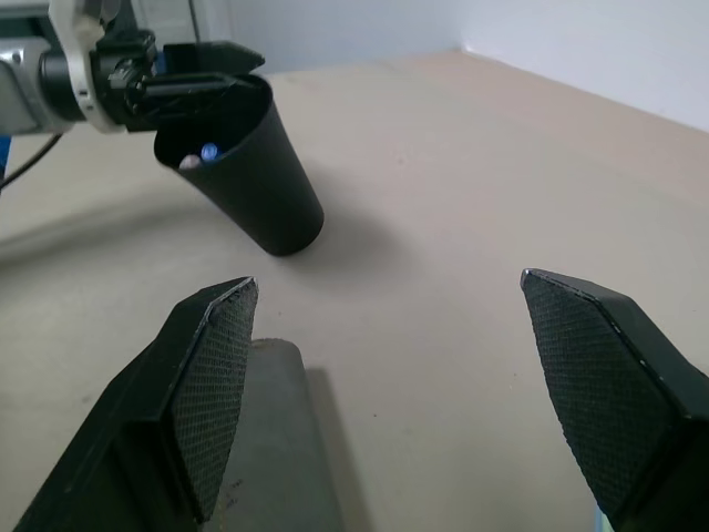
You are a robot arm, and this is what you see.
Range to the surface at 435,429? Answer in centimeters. The camera's distance to the surface at 435,429 comes out to 21.7 centimetres.
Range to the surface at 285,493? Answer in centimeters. The camera's distance to the surface at 285,493 comes out to 17.3 centimetres.
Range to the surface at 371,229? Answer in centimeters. The camera's distance to the surface at 371,229 comes out to 35.8 centimetres.
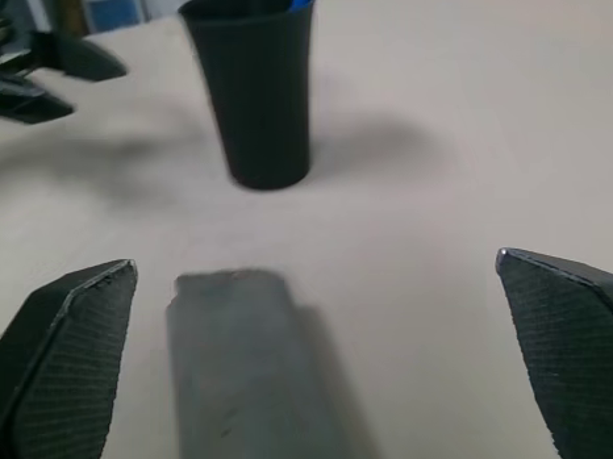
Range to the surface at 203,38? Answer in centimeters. The camera's distance to the surface at 203,38 comes out to 28.4 centimetres.
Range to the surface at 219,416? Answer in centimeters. The camera's distance to the surface at 219,416 comes out to 18.6 centimetres.
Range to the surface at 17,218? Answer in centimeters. The camera's distance to the surface at 17,218 comes out to 34.3 centimetres.
